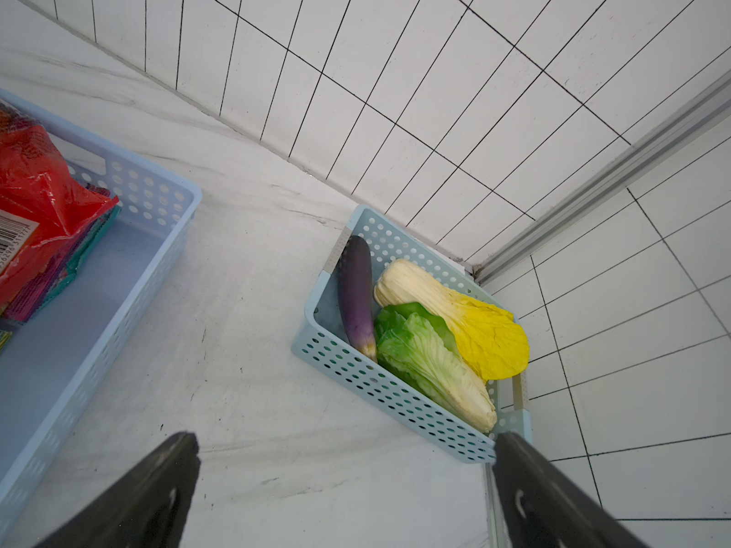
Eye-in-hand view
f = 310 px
I need to center on the red bag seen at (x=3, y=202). Shift left or right?
[1] left [2] right
1
How far left or right should I steer the arm to line up with the eggplant? Report lengths in cm.
1.1 centimetres right.
find the forward offset of the red bag from the fingertips along the gripper's axis
[1] 7.8 centimetres [2] 29.4 centimetres [3] 4.0 centimetres [4] 15.1 centimetres
4
depth from camera for the eggplant
[1] 39.9 centimetres [2] 23.6 centimetres
1
